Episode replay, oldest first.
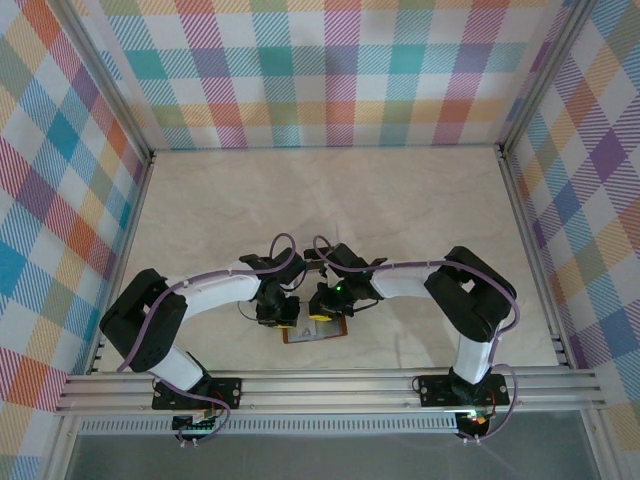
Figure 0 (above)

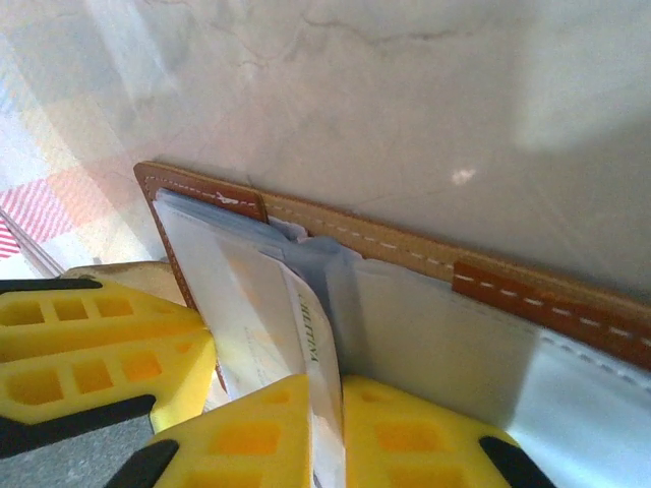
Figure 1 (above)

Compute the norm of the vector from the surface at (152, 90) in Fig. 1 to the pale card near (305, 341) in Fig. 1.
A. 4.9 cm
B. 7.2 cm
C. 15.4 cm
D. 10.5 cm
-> B
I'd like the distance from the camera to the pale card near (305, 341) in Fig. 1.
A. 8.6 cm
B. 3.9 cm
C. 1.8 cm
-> A
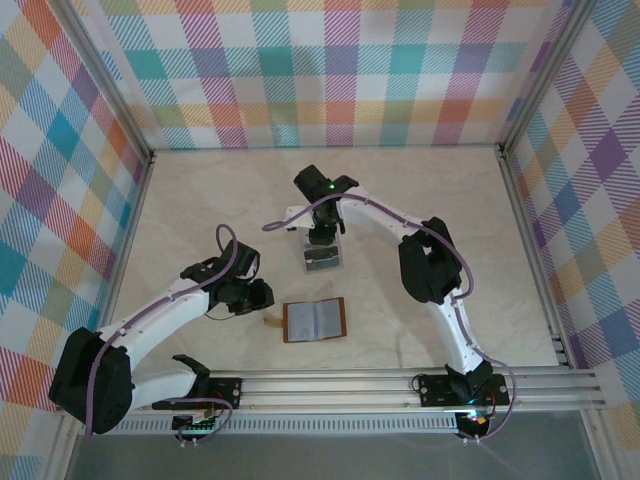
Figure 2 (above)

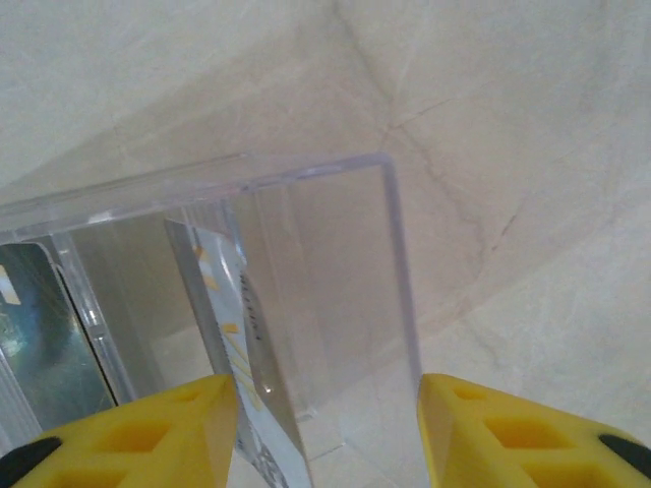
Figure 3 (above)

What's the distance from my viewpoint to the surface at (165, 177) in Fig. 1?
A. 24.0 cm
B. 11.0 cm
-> B
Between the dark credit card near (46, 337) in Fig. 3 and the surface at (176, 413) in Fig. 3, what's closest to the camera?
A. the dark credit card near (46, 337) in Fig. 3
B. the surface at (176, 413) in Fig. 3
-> B
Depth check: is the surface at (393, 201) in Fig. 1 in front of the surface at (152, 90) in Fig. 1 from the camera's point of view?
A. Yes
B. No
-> A
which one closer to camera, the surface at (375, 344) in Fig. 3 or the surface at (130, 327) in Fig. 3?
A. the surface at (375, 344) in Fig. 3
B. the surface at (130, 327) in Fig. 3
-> B
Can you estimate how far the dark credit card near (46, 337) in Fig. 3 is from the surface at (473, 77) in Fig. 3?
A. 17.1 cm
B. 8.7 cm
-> A
